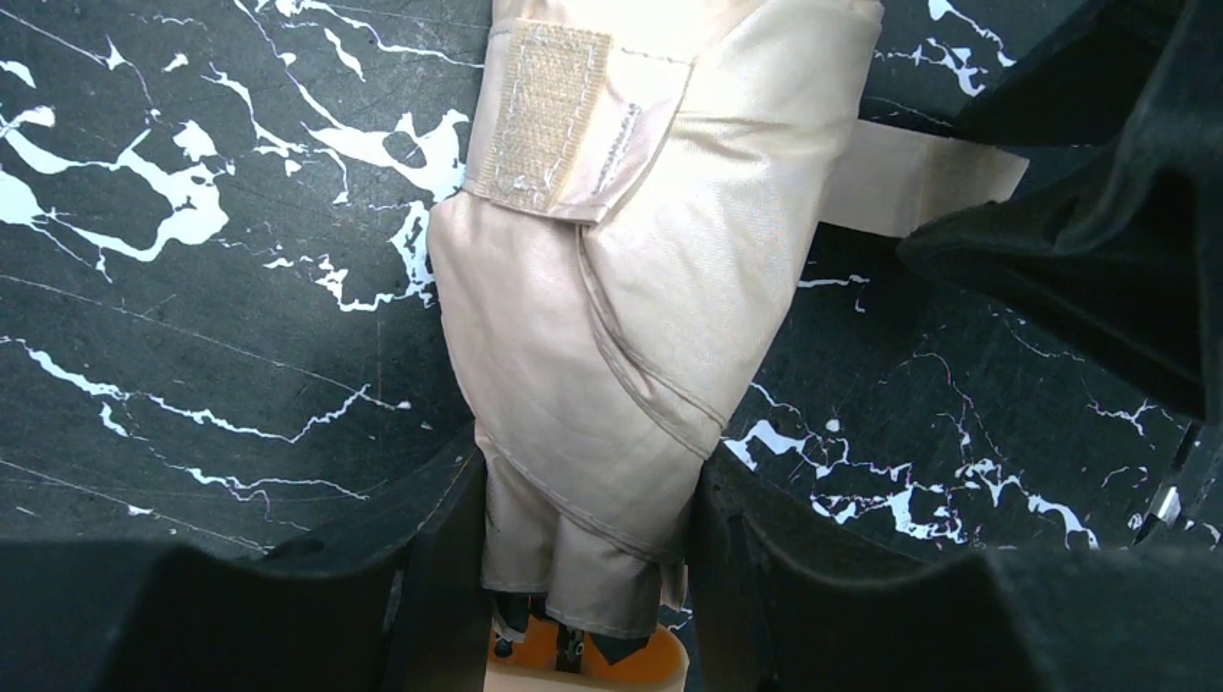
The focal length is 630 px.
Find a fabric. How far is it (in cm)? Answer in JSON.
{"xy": [622, 231], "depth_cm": 10.0}
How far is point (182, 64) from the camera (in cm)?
12.5
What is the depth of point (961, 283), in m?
0.163
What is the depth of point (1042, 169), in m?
0.191
